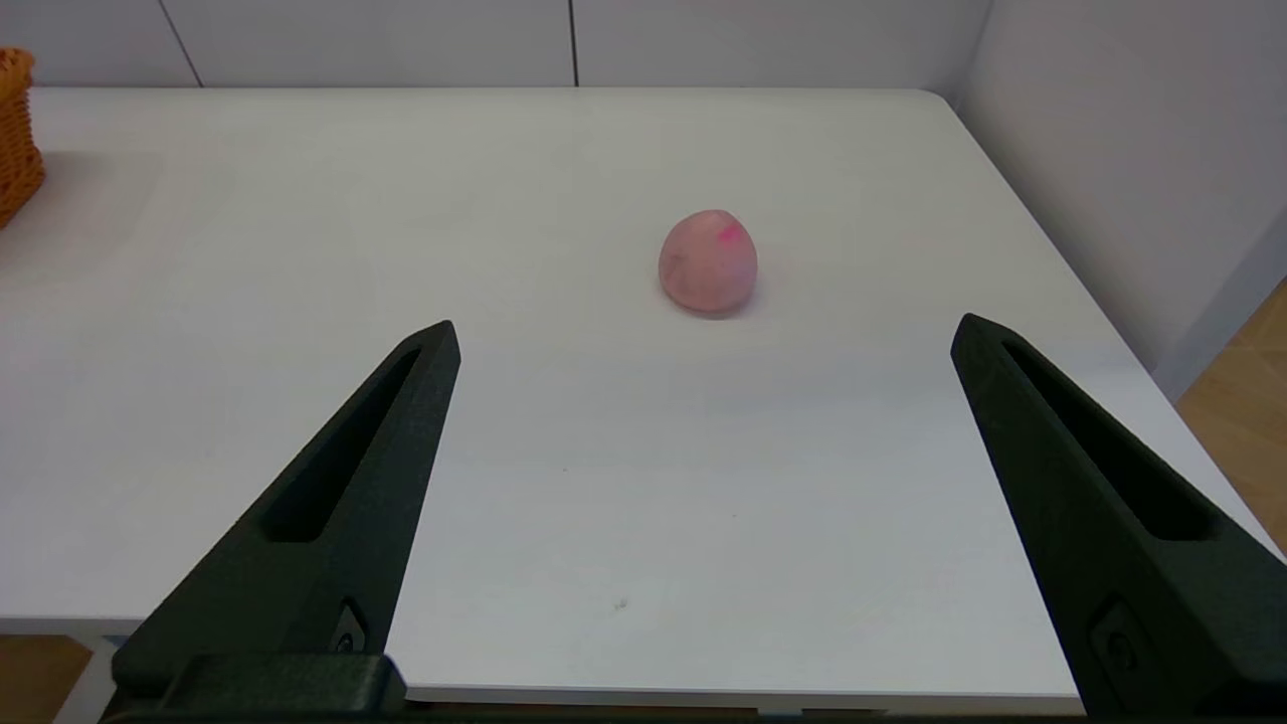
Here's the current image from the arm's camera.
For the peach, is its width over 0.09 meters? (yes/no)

No

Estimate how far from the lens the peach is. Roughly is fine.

That's 0.37 meters.

